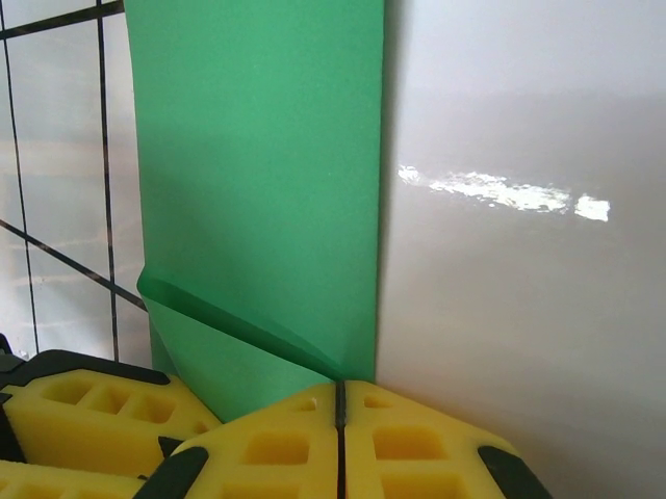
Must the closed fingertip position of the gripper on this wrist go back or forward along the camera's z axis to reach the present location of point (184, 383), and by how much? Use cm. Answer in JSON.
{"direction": "forward", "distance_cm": 3.0}

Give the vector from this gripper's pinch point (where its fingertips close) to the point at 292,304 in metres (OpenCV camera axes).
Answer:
(-0.012, -0.022, 0.006)

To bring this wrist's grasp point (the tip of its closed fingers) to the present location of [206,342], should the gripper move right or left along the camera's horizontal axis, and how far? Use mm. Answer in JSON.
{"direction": "left", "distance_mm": 37}

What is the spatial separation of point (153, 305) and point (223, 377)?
0.119 feet

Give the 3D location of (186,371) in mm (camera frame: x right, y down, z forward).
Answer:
(-42, 34, 119)

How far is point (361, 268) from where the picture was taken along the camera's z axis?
0.281 feet

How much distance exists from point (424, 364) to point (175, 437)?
0.216ft

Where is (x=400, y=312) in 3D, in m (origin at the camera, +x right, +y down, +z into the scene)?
(0.014, 0.012, 0.084)

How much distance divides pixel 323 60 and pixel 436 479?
0.08 m

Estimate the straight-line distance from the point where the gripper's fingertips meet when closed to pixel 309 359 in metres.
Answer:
0.01

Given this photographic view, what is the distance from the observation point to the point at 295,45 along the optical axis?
8.6cm

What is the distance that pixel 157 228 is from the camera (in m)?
0.13

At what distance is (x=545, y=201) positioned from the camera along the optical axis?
6.5 cm

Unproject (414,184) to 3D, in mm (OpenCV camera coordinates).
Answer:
(16, -13, 78)

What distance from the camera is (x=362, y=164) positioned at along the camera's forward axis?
0.267ft

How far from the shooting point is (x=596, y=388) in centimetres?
6.4

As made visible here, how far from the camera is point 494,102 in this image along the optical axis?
6.7cm

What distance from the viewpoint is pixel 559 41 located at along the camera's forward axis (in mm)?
60

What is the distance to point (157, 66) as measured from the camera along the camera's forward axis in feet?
0.39

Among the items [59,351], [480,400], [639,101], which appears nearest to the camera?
[639,101]

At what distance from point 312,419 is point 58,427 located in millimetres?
72

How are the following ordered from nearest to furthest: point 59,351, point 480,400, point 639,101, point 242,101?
point 639,101
point 480,400
point 242,101
point 59,351

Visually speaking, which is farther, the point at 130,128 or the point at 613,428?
the point at 130,128

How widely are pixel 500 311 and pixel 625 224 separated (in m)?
0.02

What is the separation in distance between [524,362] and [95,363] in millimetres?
119

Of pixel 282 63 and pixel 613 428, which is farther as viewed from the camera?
pixel 282 63

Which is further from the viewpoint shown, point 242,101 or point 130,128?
point 130,128
